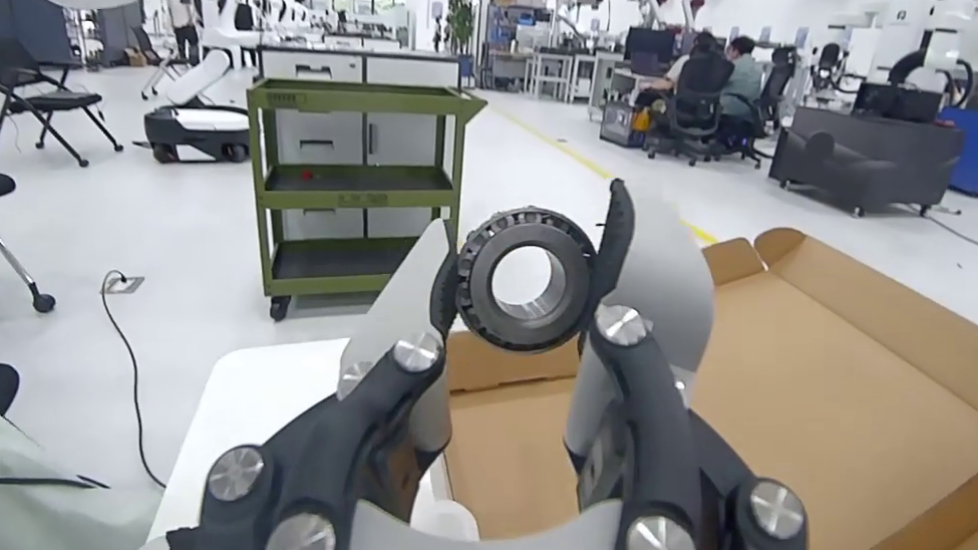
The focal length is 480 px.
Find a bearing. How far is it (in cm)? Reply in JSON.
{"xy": [525, 333], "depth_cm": 11.8}
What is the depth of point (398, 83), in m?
1.776
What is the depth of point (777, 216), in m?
3.344
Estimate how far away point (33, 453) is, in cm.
50.3
